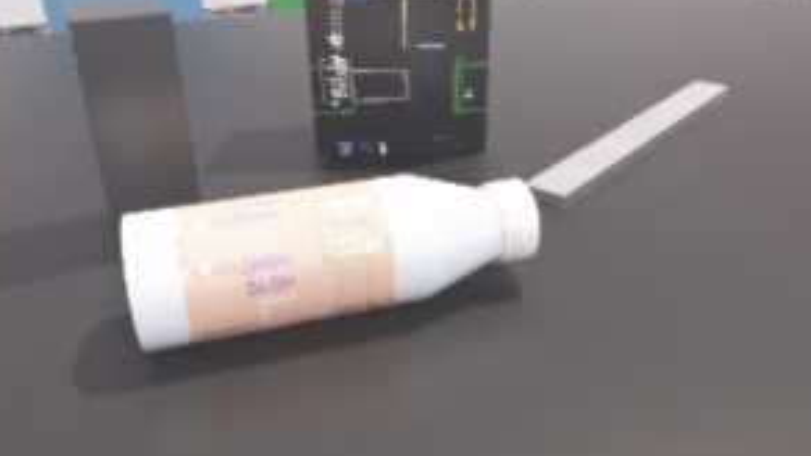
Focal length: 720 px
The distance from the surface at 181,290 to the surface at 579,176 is 20.1 cm.
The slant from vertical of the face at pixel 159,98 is 0 deg.
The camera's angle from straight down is 63 deg.
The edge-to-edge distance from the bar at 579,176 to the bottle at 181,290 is 5.3 cm.
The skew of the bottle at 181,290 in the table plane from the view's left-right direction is 17 deg.
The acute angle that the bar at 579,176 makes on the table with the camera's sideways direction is 49 deg.
